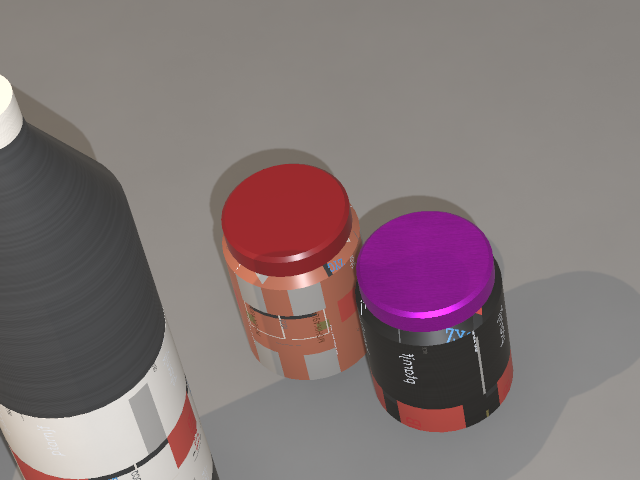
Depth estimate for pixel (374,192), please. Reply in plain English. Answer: It's roughly 116.9 centimetres from the lens.
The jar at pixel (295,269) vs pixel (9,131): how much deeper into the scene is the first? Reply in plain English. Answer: Roughly 20.4 centimetres.
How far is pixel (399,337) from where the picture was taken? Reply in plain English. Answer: I'd estimate 100.0 centimetres.
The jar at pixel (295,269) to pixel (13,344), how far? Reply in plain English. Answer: That's roughly 19.4 centimetres.
